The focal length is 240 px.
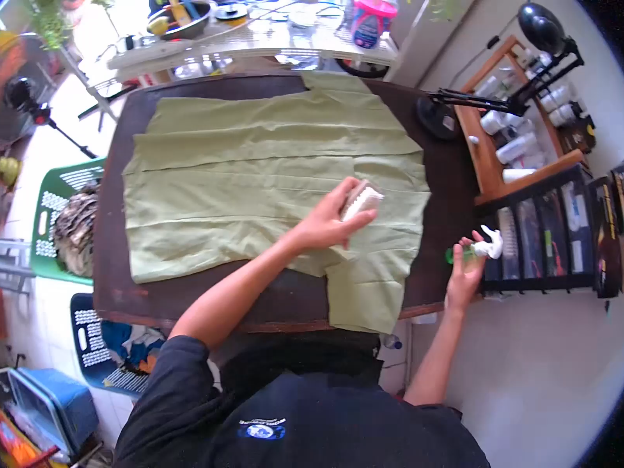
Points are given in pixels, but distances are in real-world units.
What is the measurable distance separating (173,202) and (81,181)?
66.9 cm

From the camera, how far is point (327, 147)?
49.3 centimetres

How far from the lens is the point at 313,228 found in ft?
1.19

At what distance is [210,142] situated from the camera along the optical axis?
442 mm

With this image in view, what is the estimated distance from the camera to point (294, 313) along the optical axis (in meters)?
0.45

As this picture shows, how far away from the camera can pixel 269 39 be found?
0.46 meters

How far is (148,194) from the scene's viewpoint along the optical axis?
0.41 m

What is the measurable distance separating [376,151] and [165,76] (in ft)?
2.50

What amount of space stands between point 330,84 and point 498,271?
60.4 centimetres

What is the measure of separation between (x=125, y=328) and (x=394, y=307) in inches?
40.93

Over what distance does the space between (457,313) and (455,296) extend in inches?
1.49

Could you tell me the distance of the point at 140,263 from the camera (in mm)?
375

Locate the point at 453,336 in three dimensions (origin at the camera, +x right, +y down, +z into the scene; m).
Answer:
(0.296, 0.208, 0.399)

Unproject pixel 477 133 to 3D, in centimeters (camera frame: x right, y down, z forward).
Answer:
(44.3, -25.8, 47.7)

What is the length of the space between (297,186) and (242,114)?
0.669 feet

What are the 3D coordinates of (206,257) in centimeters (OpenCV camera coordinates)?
(-19.0, 4.3, 40.5)

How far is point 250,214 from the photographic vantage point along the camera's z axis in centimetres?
43.8

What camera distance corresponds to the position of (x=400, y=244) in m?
0.46
